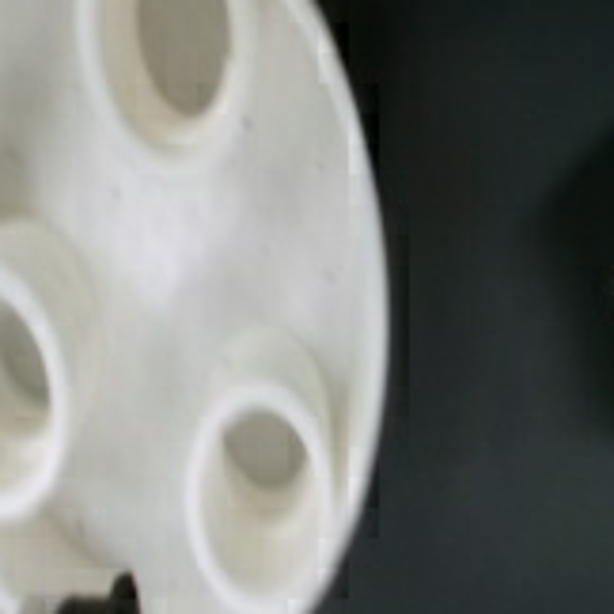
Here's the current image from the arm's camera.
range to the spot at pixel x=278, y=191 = 14.1 cm
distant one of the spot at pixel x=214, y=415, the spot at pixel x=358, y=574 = the spot at pixel x=358, y=574
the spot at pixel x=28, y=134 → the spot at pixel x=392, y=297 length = 9.0 cm
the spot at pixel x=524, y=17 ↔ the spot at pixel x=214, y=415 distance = 8.9 cm
